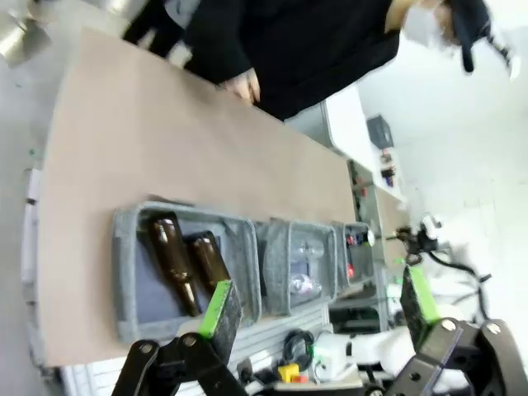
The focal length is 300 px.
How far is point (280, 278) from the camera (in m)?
0.63
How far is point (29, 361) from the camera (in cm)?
78.9
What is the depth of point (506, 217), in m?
2.63
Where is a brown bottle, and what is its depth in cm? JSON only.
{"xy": [163, 227], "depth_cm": 47.5}
